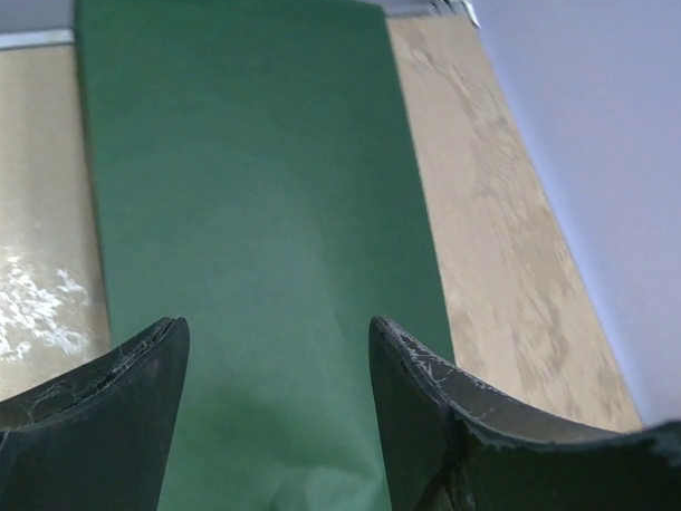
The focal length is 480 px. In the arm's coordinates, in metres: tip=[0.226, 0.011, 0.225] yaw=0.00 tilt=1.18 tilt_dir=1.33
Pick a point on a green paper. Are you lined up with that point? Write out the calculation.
Green paper: pixel (265, 237)
Going straight down, the gripper lands at: (130, 358)
Gap right in the image ≈ 0.057 m
Gap up in the image ≈ 0.072 m
Image right, in the arm's axes = (cos(yaw), sin(yaw)) = (cos(0.00), sin(0.00)) = (1.000, 0.000)
Image up, in the arm's axes = (-sin(yaw), cos(yaw)) = (0.000, 1.000)
Move = gap right × image right + gap up × image up = 0.057 × (1.000, 0.000) + 0.072 × (0.000, 1.000) = (0.057, 0.072) m
New position = tip + move = (0.226, 0.011) + (0.057, 0.072) = (0.283, 0.083) m
Length of the move = √(0.057² + 0.072²) = 0.092 m
Lined up (within 0.02 m)? 0.092 ≥ 0.02, so no
